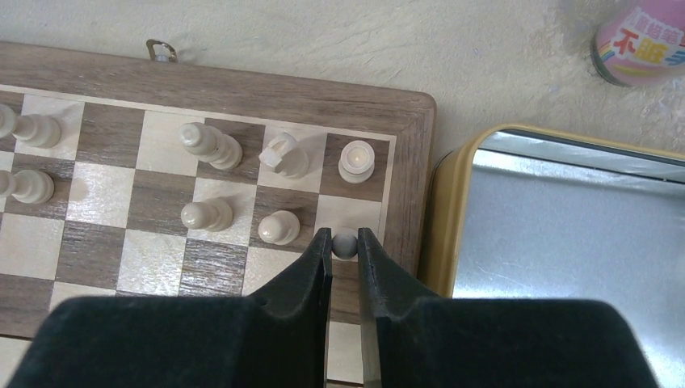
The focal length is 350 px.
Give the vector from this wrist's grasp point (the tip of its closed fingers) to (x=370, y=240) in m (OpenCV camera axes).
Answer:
(0.009, -0.001, -0.025)

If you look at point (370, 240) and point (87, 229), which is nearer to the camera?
point (370, 240)

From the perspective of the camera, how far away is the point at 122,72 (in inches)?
6.85

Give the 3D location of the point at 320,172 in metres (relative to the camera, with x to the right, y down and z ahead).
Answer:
(-0.014, -0.013, 0.171)

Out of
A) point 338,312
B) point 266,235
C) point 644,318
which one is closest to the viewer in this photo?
point 266,235

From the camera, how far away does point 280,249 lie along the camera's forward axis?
0.17 metres

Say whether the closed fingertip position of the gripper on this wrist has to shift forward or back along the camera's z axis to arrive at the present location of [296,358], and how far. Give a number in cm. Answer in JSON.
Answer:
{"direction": "back", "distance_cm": 9.4}

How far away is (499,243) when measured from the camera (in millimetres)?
190

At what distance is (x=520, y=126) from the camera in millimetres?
139

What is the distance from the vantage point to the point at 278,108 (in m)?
0.17

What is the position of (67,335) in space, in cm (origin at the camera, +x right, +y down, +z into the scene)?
(-2.6, 1.3, 3.2)

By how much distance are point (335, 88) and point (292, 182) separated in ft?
0.17

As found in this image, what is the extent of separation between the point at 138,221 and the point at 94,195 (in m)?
0.03

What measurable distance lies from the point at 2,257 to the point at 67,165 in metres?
0.05

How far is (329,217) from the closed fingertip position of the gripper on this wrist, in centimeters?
2.2

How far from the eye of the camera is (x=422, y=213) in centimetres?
17.0

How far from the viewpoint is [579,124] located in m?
0.20

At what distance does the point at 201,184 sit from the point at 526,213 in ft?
0.56

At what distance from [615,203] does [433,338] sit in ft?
0.69

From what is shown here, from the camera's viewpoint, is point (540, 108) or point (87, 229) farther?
point (540, 108)

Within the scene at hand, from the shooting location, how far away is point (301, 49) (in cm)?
19.9

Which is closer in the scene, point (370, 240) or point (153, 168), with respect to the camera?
point (370, 240)

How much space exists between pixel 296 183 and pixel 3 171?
0.414 feet

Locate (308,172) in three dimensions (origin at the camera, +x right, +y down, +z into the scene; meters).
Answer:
(-0.019, -0.013, 0.171)

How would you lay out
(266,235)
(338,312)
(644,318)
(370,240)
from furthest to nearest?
(644,318), (338,312), (266,235), (370,240)

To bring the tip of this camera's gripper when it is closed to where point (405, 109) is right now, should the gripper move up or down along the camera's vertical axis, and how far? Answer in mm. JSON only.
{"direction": "up", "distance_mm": 59}

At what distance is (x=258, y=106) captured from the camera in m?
0.17
